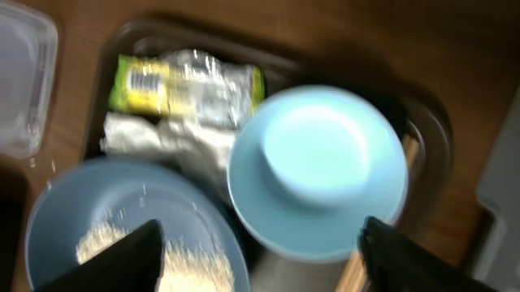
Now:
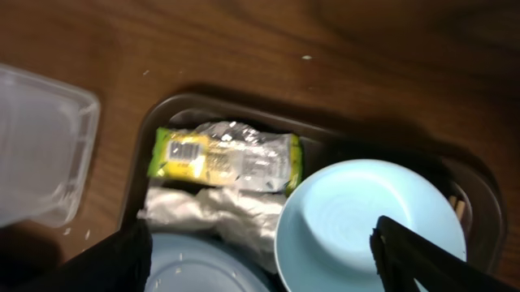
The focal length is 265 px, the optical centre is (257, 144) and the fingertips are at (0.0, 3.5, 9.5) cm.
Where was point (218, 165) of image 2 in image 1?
[179, 96]
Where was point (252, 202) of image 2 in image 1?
[211, 134]
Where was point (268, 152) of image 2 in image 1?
[229, 84]
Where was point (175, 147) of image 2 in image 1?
[136, 76]
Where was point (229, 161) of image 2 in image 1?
[190, 92]
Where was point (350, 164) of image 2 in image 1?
[304, 96]
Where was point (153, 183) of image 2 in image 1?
[113, 112]
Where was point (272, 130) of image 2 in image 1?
[235, 62]
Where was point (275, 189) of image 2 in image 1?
[234, 122]
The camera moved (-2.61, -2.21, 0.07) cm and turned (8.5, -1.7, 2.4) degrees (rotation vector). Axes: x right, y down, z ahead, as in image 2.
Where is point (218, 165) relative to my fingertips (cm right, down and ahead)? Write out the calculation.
In image 1: (179, 96)
Lens distortion: small
With the camera's turn undone = (179, 96) rotated by (-8.5, 1.7, -2.4) degrees = (187, 139)
Disparity in x = 187 - 218 = -31 px
Pixels from centre = 187 - 257 = -70 px
Depth = (focal length * move right - pixels from centre * move ahead) / disparity = (265 * (-2.61) - (-70) * 0.07) / (-31) = (-691.65 - (-4.9)) / (-31) = -686.75 / (-31) = 22.2 cm
Right of the camera = (x - centre x) * depth / focal length = (218 - 257) * 22.2 / 265 = -3.3 cm
Down from the camera = (y - centre y) * depth / focal length = (165 - 144) * 22.2 / 265 = 1.8 cm
From the fingertips = (right, down, depth) - fingertips = (-3.3, 1.8, 22.2) - (0.0, 3.5, 9.5) = (-3.3, -1.7, 12.7) cm
Between the fingers? no
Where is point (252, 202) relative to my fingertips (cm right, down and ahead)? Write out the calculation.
In image 1: (211, 134)
Lens distortion: small
With the camera's turn undone = (211, 134) rotated by (-8.5, 1.7, -2.4) degrees = (219, 175)
Disparity in x = 219 - 252 = -33 px
Pixels from centre = 219 - 257 = -38 px
Depth = (focal length * move right - pixels from centre * move ahead) / disparity = (265 * (-2.61) - (-38) * 0.07) / (-33) = (-691.65 - (-2.66)) / (-33) = -688.99 / (-33) = 20.9 cm
Right of the camera = (x - centre x) * depth / focal length = (252 - 257) * 20.9 / 265 = -0.4 cm
Down from the camera = (y - centre y) * depth / focal length = (202 - 144) * 20.9 / 265 = 4.6 cm
From the fingertips = (right, down, depth) - fingertips = (-0.4, 4.6, 20.9) - (0.0, 3.5, 9.5) = (-0.4, 1.1, 11.4) cm
Between the fingers? no
